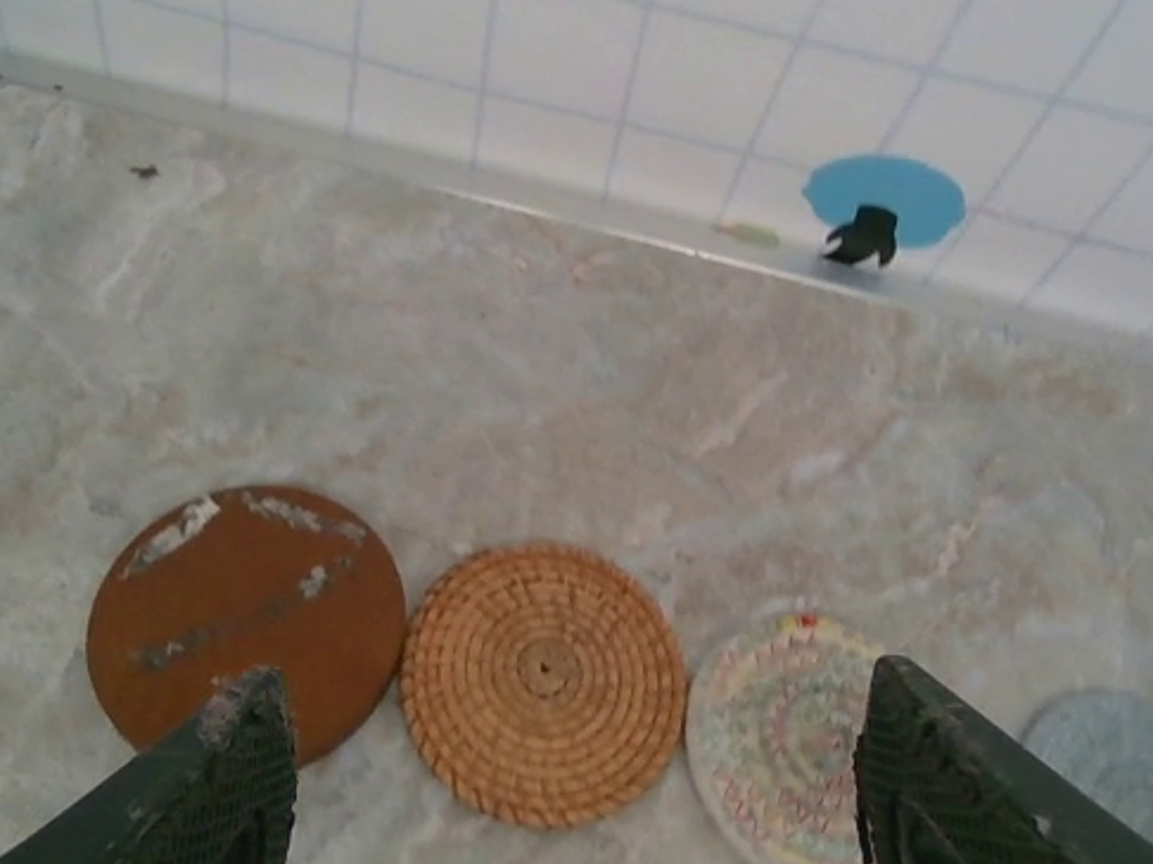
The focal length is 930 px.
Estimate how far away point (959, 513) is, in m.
0.43
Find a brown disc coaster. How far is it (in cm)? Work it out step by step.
Location: (259, 575)
Edge pixels: (94, 607), (401, 634)
Span in pixels = sqrt((401 - 94)^2 + (634 - 607)^2) = 308 px
Real span ≈ 10.8 cm
Depth = focal length * real span / span in pixels = 930 * 10.8 / 308 = 32.6 cm
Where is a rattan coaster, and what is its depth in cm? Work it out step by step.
Location: (544, 682)
Edge pixels: (543, 544), (543, 827)
Span in pixels = 827 - 544 = 283 px
Real span ≈ 10.5 cm
Depth = focal length * real span / span in pixels = 930 * 10.5 / 283 = 34.5 cm
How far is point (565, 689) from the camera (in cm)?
34.3
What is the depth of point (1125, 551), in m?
0.43
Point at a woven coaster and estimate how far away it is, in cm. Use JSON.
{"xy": [781, 694], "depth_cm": 35.4}
